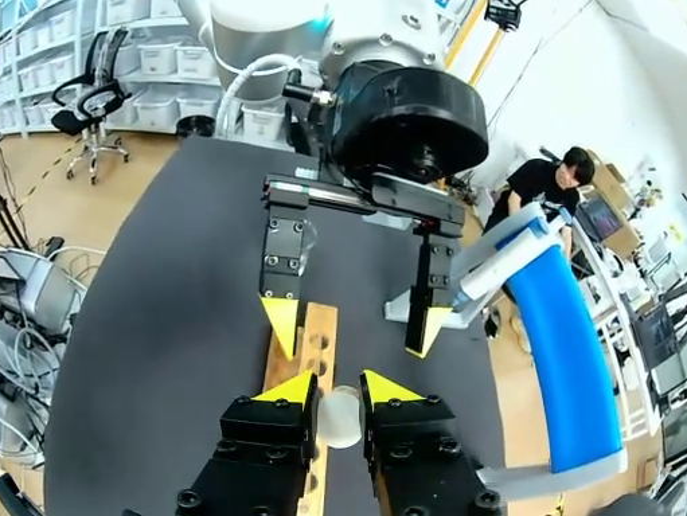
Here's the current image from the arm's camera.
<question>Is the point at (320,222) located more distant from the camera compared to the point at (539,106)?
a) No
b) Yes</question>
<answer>a) No</answer>
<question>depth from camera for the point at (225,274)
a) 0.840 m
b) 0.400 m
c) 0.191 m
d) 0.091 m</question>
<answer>b) 0.400 m</answer>
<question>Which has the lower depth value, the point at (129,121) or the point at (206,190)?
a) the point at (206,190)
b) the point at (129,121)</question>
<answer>a) the point at (206,190)</answer>
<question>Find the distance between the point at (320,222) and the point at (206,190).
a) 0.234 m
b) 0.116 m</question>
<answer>a) 0.234 m</answer>
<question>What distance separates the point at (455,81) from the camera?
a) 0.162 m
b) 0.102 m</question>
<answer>b) 0.102 m</answer>
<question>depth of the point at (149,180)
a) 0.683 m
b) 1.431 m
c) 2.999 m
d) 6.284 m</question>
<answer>b) 1.431 m</answer>
